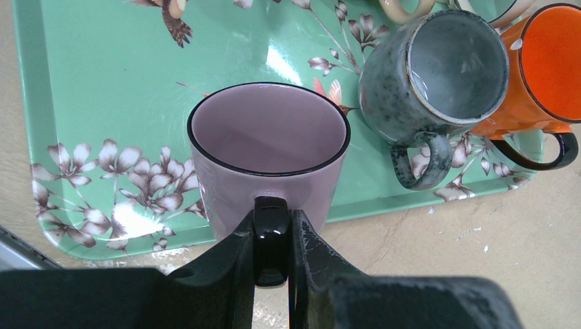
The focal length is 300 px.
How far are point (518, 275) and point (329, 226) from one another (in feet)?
0.680

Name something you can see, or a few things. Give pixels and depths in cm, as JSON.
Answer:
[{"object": "mauve mug", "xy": [269, 151], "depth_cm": 15.8}, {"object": "orange mug", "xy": [549, 68], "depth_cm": 25.3}, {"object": "grey mug", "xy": [435, 68], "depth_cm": 25.9}, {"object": "green tray", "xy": [103, 82], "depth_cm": 24.0}]

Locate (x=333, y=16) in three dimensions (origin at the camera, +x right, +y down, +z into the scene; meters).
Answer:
(0.036, -0.141, 0.275)

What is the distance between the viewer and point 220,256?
0.289 ft

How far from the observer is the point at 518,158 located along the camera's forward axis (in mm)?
258

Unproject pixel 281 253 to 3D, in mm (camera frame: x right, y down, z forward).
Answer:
(-4, 27, 91)

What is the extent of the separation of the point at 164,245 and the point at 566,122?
31.1 cm

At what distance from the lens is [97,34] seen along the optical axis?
0.242 meters

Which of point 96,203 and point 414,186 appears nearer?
point 414,186

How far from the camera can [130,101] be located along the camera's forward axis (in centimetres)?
24.3

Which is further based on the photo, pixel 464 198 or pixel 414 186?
pixel 464 198

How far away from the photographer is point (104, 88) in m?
0.240

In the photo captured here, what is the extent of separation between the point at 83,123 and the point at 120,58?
6.1 centimetres

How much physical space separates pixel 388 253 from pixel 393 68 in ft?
0.549

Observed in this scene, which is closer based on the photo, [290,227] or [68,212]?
[290,227]

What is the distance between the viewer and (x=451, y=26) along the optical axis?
0.685 ft

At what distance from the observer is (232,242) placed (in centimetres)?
10.1

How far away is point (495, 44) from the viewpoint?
0.202 m
